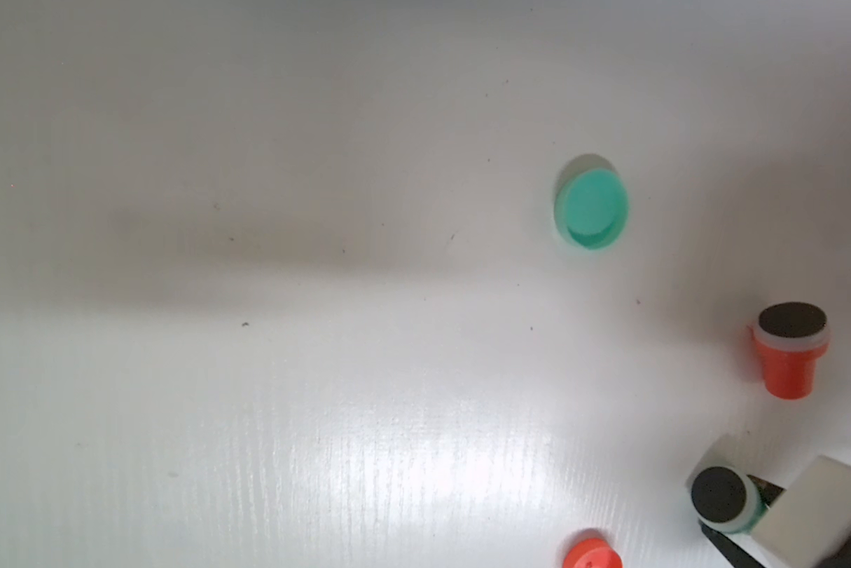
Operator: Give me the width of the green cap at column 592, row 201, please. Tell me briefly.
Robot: Probably around 2.9 centimetres.
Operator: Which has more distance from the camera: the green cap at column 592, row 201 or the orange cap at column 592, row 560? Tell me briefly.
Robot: I'd go with the orange cap.
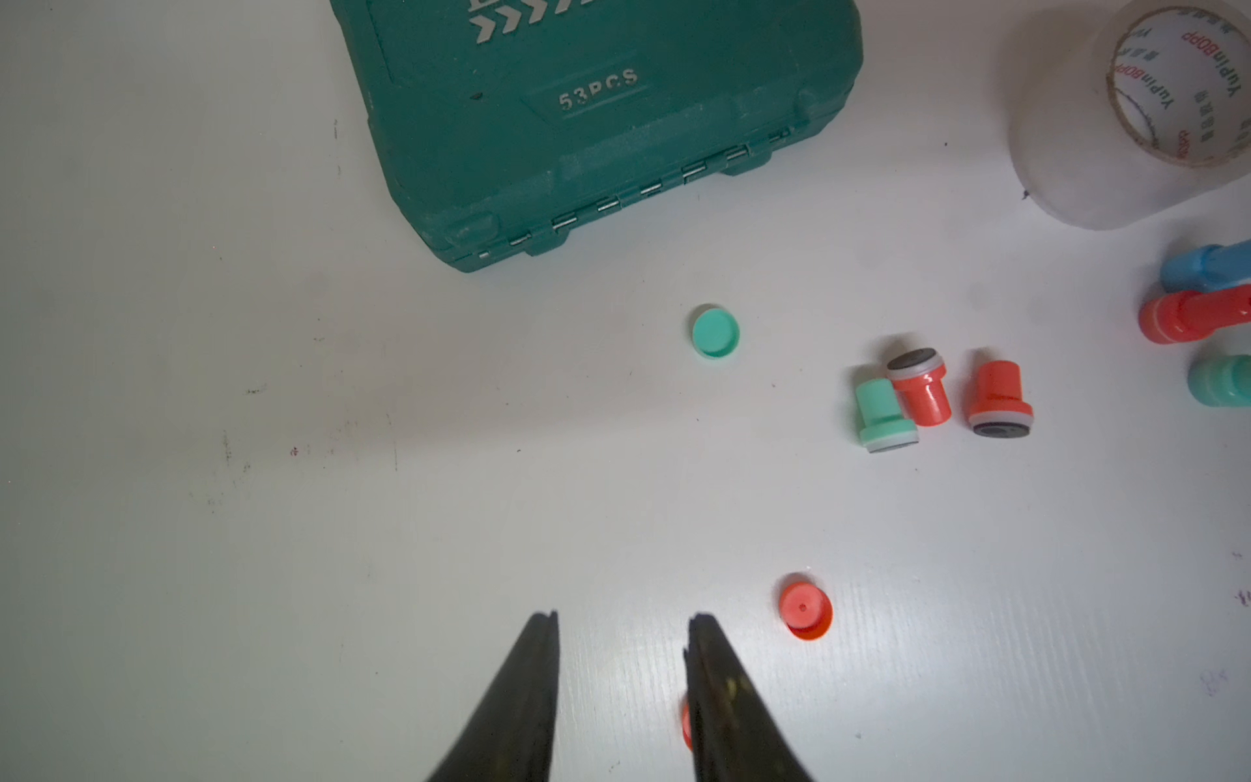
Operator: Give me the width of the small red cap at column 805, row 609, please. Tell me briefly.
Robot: Probably around 2.6 centimetres.
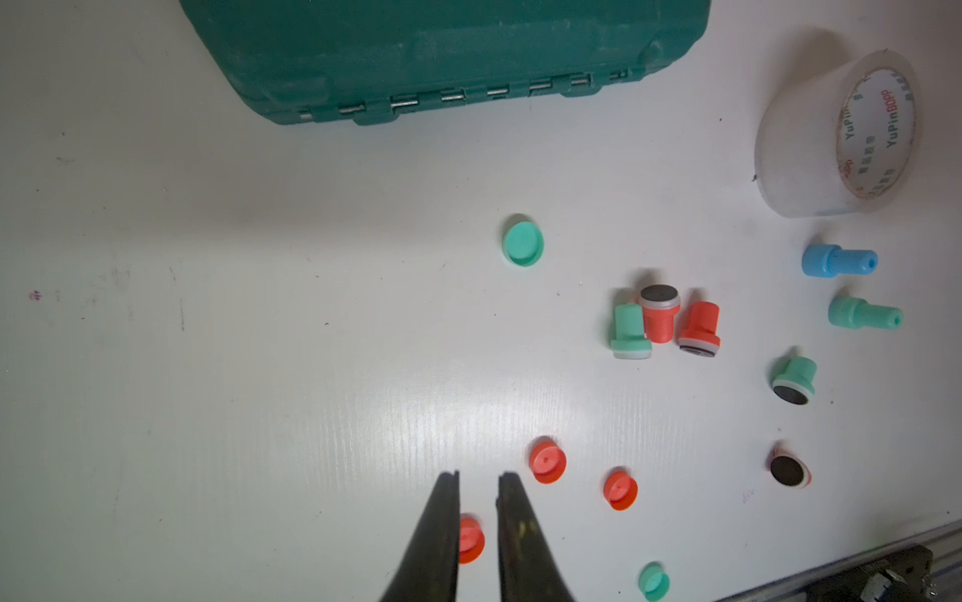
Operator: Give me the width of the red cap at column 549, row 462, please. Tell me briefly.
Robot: Probably around 2.9 centimetres.
